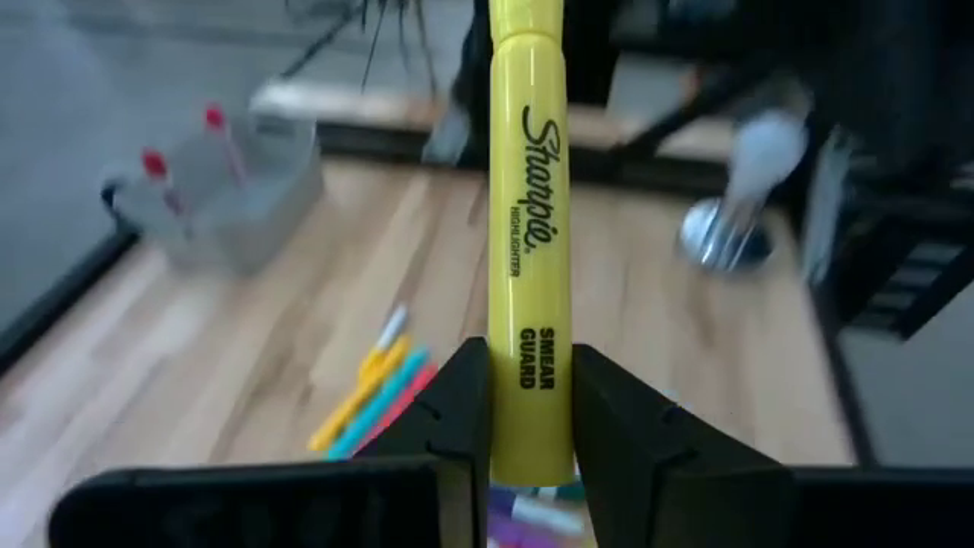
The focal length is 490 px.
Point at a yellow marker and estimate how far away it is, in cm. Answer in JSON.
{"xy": [528, 334], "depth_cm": 9.8}
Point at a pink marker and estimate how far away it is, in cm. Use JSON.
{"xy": [218, 127], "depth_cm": 53.2}
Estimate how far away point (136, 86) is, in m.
2.614
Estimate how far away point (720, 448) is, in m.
0.063
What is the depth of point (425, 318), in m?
0.479
